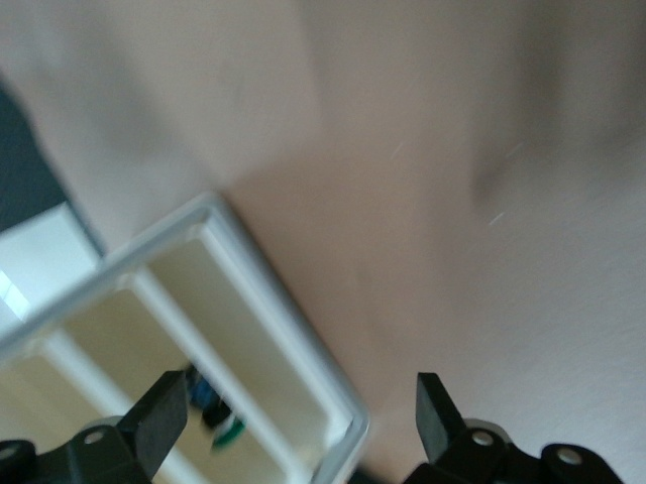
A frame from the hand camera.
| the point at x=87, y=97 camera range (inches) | 15.9 |
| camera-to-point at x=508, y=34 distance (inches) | 5.6 |
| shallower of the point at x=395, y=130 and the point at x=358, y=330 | point at x=395, y=130 |
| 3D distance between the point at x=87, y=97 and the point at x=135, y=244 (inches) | 8.8 |
